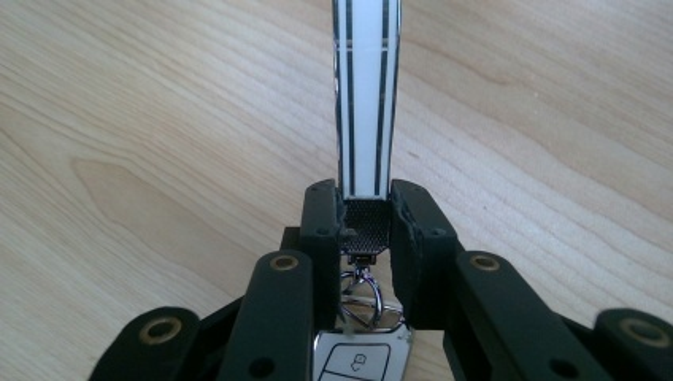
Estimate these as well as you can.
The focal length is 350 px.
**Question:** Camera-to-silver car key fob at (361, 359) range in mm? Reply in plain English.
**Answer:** From where the picture was taken, the silver car key fob at (361, 359) is about 106 mm away.

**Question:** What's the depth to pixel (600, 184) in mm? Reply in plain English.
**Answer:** Looking through the camera, pixel (600, 184) is about 142 mm away.

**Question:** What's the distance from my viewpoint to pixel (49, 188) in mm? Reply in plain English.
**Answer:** Seen from the camera, pixel (49, 188) lies at a depth of 153 mm.

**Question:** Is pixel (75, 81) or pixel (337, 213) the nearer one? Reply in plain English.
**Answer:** Between pixel (75, 81) and pixel (337, 213), the one closer to the camera is pixel (337, 213).

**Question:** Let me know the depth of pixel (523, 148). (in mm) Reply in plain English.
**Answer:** The distance from the camera to pixel (523, 148) is 145 mm.

